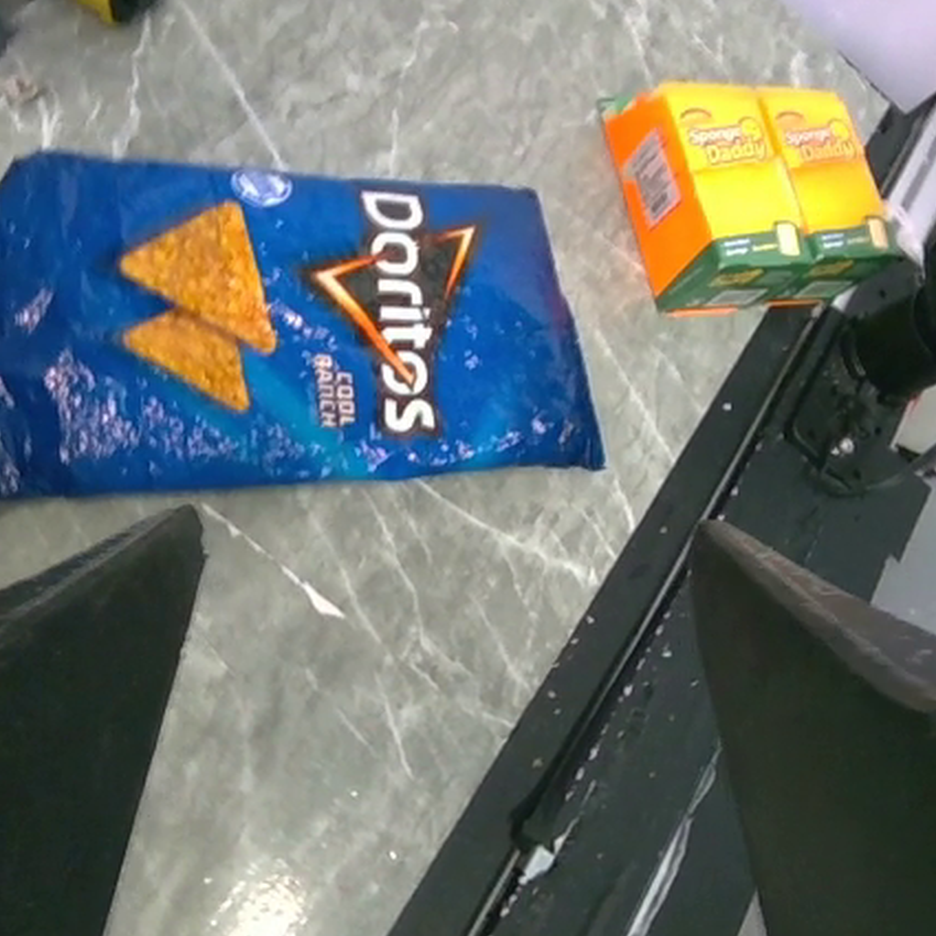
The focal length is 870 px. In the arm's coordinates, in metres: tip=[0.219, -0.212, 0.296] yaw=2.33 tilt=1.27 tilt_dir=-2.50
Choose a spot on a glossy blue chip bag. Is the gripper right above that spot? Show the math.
Glossy blue chip bag: pixel (285, 329)
Going straight down, the gripper lands at: (257, 672)
Offset right in the picture ≈ -0.007 m (as if seen from straight overhead; perspective puts the point's pixel right of the landing spot)
Offset up in the picture ≈ 0.157 m
Picture right, in the arm's axes = (cos(yaw), sin(yaw)) = (cos(2.33), sin(2.33)) = (-0.688, 0.725)
Picture up, in the arm's axes = (-sin(yaw), cos(yaw)) = (-0.725, -0.688)
Move = offset right × picture right + offset up × picture up = -0.007 × (-0.688, 0.725) + 0.157 × (-0.725, -0.688) = (-0.109, -0.113) m
Goal = tip + move = (0.219, -0.212) + (-0.109, -0.113) = (0.110, -0.325) m
Distance to move = √((-0.109)² + (-0.113)²) = 0.157 m
Lined up (within 0.02 m)? 0.157 ≥ 0.02, so no
